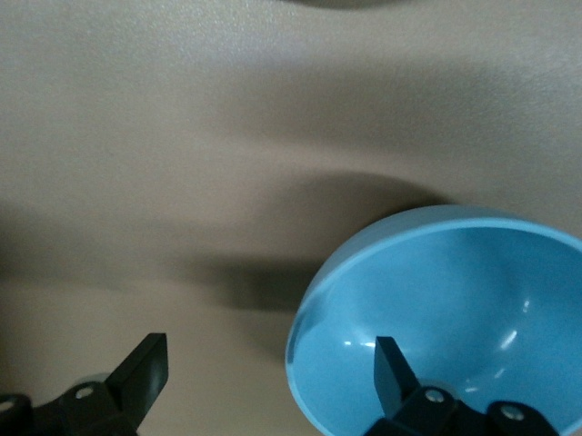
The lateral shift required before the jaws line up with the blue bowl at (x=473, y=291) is 105 mm right.
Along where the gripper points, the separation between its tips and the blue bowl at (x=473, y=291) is 24 mm.
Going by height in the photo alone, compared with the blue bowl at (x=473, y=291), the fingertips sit lower.
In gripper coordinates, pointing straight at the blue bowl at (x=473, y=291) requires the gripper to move up.
